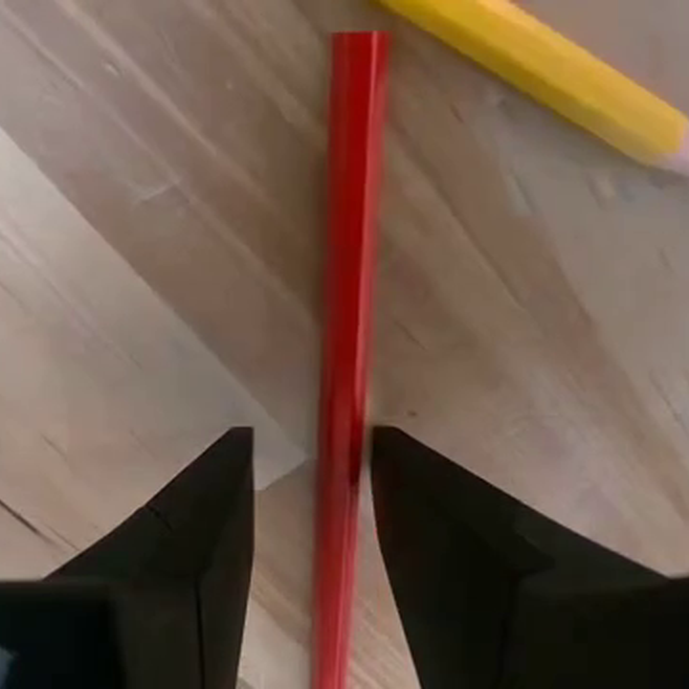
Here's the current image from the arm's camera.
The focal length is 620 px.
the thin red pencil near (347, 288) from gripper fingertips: 0.031 metres
